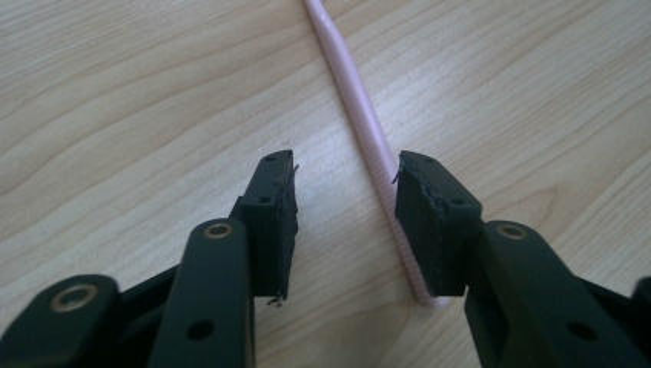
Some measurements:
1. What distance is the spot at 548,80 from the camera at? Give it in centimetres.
Approximately 15.6 centimetres.
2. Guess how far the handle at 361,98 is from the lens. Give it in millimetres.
Approximately 137 millimetres.
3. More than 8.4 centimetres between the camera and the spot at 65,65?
Yes.
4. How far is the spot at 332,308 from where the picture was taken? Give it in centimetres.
Approximately 11.7 centimetres.
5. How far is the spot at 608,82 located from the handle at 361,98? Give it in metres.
Approximately 0.125 metres.
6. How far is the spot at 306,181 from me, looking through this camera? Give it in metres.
Approximately 0.130 metres.
